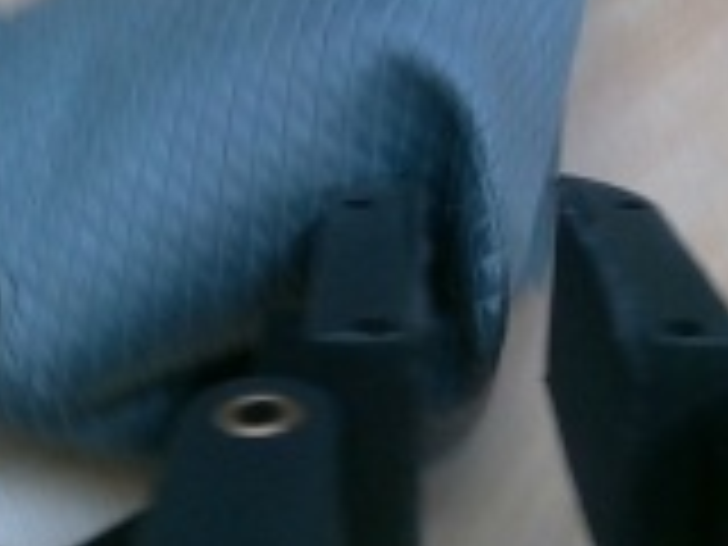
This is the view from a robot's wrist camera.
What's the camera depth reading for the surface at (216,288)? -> approximately 0.10 m
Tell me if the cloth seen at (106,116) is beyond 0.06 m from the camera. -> yes
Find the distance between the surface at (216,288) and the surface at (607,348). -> approximately 0.04 m
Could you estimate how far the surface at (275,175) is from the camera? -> approximately 0.10 m
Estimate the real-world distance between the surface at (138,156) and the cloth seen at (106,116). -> approximately 0.01 m
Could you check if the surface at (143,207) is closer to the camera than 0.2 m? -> yes
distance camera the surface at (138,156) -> approximately 0.10 m
